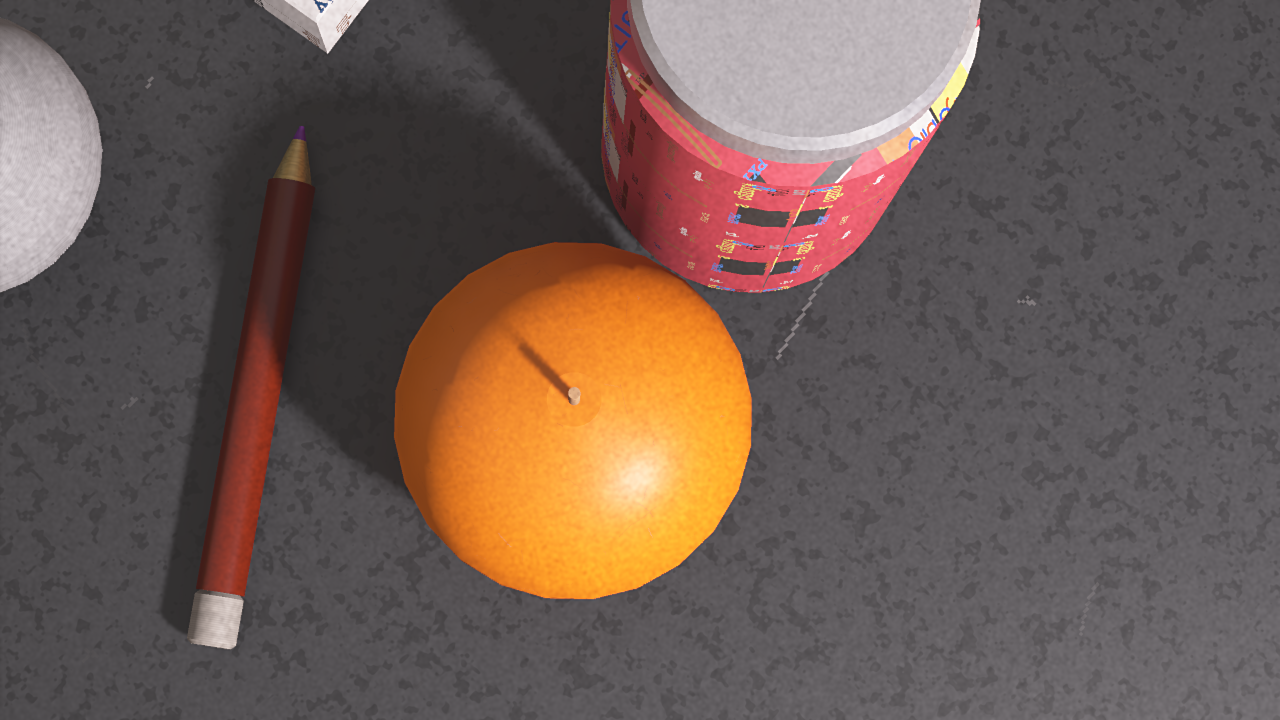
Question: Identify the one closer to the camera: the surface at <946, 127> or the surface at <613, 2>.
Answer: The surface at <613, 2>

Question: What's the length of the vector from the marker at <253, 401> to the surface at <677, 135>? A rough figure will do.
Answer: About 153mm

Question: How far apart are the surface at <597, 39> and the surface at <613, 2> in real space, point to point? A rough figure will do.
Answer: About 129mm

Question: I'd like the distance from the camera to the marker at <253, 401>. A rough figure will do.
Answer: About 570mm

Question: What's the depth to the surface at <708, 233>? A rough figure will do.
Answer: About 525mm

